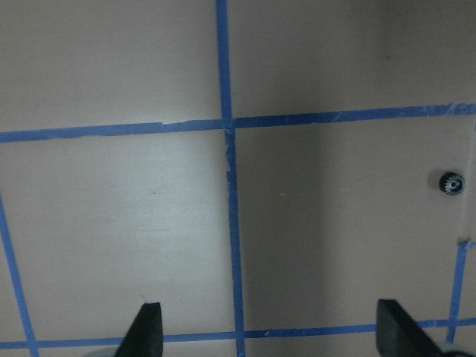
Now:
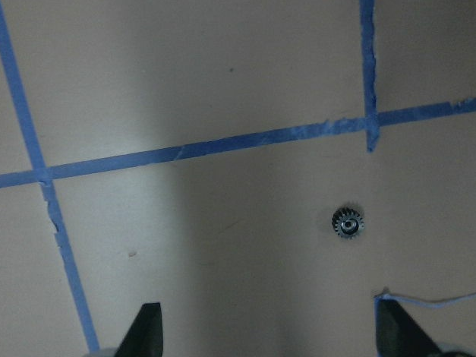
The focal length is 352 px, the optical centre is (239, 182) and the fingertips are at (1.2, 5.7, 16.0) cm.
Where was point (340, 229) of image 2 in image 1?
[447, 187]
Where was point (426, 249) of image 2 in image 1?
out of view
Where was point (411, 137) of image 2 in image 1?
out of view
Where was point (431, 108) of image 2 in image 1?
out of view
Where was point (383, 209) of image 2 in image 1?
out of view
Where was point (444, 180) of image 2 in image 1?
out of view
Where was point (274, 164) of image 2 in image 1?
[405, 133]
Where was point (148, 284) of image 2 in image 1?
[290, 220]
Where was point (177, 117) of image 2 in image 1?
[340, 89]
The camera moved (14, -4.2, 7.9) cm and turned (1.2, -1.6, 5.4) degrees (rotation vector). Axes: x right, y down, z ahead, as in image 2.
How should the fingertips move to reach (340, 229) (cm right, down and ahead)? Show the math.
Match in image 1: (447, 187)
Lens distortion: small
Corrected for the turn = (447, 187) rotated by (-1.2, 1.6, -5.4) degrees = (460, 174)
Shift in x = 460 - 340 = 120 px
Pixels from centre = 460 - 239 = 221 px
Depth = (focal length * move right - pixels from centre * move ahead) / shift = (352 * 14 - 221 * 7.9) / 120 = (4928 - 1745.9) / 120 = 3182.1 / 120 = 26.5 cm
Right of the camera = (x - centre x) * depth / focal length = (340 - 239) * 26.5 / 352 = 7.6 cm
Down from the camera = (y - centre y) * depth / focal length = (229 - 182) * 26.5 / 352 = 3.5 cm
Offset = (right, down, depth) - fingertips = (7.6, 3.5, 26.5) - (1.2, 5.7, 16.0) = (6.4, -2.2, 10.5) cm
Would closing now pinch that exact spot? no
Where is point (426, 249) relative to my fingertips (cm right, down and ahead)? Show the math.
Match in image 1: out of view, so can't triangulate
Depth by eye: about 27.4 cm
Right of the camera = (x - centre x) * depth / focal length = (426 - 239) * 27.4 / 352 = 14.6 cm
Down from the camera = (y - centre y) * depth / focal length = (249 - 182) * 27.4 / 352 = 5.2 cm
Offset = (right, down, depth) - fingertips = (14.6, 5.2, 27.4) - (1.2, 5.7, 16.0) = (13.4, -0.5, 11.4) cm
Would closing now pinch that exact spot? no
